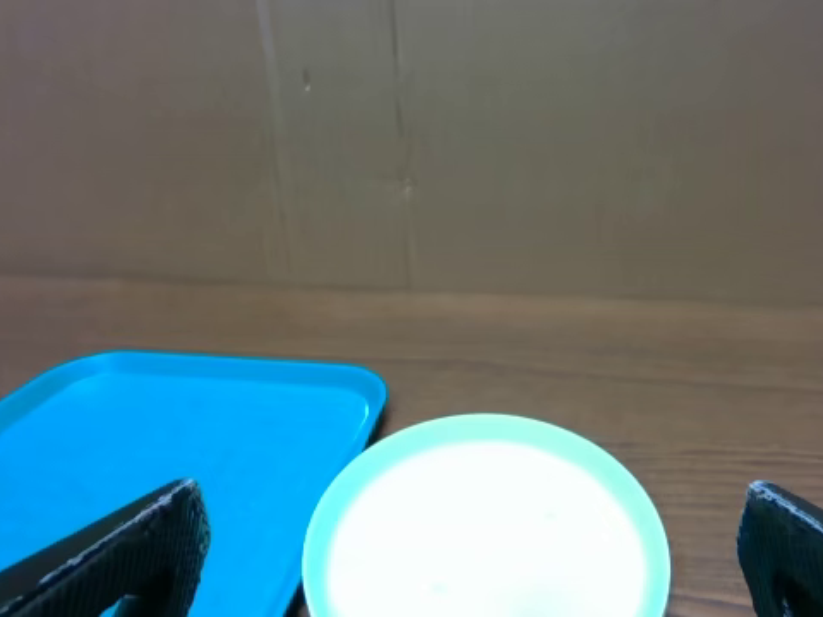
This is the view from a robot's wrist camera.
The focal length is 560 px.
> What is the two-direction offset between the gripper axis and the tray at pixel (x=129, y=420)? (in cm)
left by 26.7 cm / down by 18.8 cm
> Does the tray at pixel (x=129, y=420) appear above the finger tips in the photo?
yes
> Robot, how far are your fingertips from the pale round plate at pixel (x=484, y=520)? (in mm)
241 mm
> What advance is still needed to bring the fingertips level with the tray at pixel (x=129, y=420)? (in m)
0.280 m
